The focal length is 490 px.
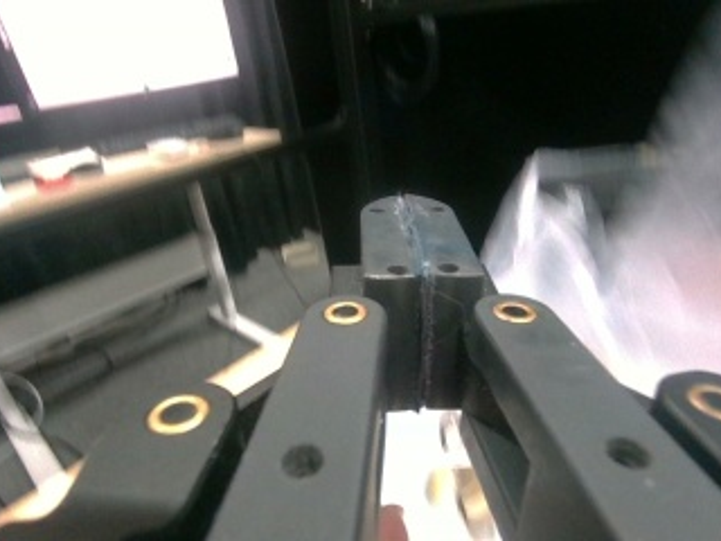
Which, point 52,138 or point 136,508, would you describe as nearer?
point 136,508

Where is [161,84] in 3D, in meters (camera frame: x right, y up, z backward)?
(-0.604, 0.563, -1.496)

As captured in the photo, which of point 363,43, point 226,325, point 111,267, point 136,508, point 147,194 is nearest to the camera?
point 136,508

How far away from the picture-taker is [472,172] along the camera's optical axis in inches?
49.12

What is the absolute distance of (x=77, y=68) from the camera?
53.36 inches

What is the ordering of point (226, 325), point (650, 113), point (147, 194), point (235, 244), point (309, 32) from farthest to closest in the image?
point (235, 244) > point (226, 325) > point (309, 32) > point (147, 194) > point (650, 113)

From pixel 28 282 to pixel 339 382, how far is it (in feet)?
5.63

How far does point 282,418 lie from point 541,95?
3.695 ft

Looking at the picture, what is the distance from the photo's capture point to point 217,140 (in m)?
1.45

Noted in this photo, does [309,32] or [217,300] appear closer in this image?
[309,32]

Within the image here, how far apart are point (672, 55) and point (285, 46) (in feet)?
3.33

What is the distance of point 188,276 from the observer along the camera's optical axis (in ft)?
5.99

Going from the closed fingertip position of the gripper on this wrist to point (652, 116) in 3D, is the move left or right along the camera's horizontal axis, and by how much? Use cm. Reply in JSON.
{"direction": "right", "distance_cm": 52.3}

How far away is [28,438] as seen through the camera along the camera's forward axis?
1.47m

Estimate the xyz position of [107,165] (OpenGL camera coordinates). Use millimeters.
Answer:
(-652, 270, -1276)

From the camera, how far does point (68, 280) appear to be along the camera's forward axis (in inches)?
61.41

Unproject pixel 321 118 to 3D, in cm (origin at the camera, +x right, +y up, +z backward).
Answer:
(-11.9, 46.0, -148.5)

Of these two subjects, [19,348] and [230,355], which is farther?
[230,355]

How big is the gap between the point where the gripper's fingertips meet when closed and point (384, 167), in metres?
1.40

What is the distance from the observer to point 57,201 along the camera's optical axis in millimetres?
1014

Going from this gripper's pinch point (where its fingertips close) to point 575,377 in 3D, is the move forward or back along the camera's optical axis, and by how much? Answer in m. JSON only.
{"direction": "back", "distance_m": 0.044}

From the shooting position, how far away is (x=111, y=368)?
5.713 ft

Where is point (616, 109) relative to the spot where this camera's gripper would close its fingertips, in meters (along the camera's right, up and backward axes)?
(0.481, 0.304, -0.808)

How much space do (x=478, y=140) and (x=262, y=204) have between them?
4.366ft

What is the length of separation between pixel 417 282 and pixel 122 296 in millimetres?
1789

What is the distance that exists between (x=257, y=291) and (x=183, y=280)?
14.07 inches

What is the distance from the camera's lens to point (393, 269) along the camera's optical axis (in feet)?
0.30
